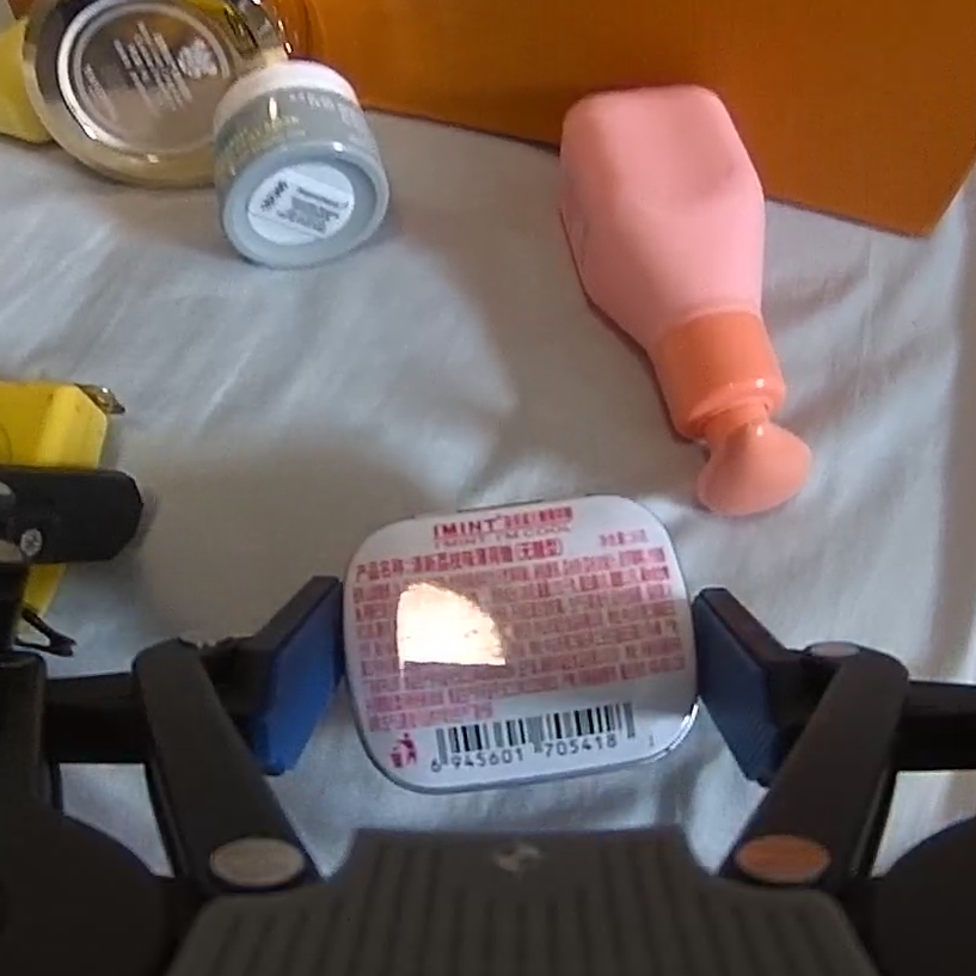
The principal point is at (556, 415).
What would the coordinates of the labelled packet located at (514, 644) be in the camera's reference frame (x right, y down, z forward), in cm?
[-0.2, 3.7, 12.5]
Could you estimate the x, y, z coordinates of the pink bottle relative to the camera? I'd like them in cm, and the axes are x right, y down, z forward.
[3.0, -4.7, 19.3]
